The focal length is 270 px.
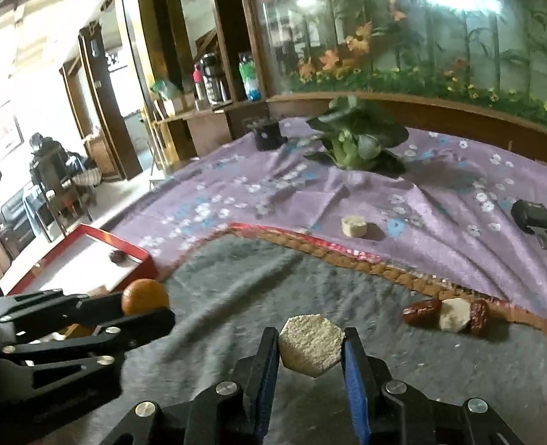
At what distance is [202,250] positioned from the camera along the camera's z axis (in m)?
0.295

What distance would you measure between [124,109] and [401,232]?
466.8cm

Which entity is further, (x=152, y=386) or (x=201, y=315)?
(x=201, y=315)

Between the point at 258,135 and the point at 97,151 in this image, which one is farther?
the point at 97,151

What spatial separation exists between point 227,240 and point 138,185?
3263mm

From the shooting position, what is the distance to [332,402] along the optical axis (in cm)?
14.0

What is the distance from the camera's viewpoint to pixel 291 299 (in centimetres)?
21.9

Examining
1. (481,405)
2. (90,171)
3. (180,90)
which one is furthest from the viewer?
(90,171)

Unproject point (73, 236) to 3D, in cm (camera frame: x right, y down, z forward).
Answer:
(-36.6, 0.8, 39.8)

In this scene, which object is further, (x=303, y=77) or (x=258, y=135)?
(x=303, y=77)

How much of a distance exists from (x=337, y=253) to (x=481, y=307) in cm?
13.6

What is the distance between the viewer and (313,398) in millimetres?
146

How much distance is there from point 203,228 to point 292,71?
130.2cm

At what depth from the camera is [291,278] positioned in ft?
0.775

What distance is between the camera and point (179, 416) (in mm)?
61

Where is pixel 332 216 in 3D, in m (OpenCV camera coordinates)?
(0.067, -0.007, 0.310)

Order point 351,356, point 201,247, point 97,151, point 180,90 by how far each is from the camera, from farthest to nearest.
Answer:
point 97,151 → point 180,90 → point 201,247 → point 351,356

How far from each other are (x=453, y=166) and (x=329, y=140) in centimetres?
21.4

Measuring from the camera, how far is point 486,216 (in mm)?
258

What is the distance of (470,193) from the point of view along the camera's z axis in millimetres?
304

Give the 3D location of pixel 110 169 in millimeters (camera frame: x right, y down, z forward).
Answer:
(-2447, -886, 3525)

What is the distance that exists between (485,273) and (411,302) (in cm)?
8.5

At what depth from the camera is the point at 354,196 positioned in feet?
1.114
